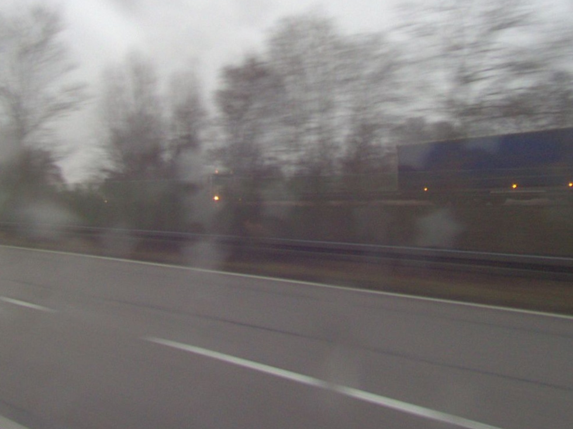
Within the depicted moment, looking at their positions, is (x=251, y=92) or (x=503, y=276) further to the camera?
(x=251, y=92)

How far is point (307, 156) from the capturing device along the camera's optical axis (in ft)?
92.7

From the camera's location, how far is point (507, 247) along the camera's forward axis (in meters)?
8.73

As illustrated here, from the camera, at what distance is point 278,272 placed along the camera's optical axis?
415 inches

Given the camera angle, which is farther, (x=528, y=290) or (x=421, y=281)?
(x=421, y=281)

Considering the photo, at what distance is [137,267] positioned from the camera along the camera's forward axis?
11694 millimetres

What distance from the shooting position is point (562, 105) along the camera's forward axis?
67.5 ft

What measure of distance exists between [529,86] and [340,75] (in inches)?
399

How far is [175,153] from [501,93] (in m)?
19.5

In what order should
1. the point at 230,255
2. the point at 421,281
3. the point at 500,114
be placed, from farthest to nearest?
the point at 500,114 > the point at 230,255 > the point at 421,281

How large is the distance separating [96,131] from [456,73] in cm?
2054

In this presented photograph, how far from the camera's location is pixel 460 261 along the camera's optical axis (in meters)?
9.03

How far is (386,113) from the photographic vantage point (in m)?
29.0

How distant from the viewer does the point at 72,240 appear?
54.7 ft

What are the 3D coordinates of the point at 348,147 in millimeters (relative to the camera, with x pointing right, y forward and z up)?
(3061, 29332, 3281)

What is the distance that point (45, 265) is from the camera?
12.2 metres

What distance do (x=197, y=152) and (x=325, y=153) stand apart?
7910 mm

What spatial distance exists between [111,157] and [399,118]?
57.6ft

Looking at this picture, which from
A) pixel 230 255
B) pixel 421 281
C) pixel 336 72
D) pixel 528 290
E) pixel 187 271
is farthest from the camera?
pixel 336 72

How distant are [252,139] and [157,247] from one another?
55.8 feet

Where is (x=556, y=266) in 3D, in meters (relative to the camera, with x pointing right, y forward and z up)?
(3.58, 8.16, -0.67)

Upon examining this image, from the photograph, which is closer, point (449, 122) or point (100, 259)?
point (100, 259)

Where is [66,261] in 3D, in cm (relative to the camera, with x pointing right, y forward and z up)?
(-501, 1295, -104)
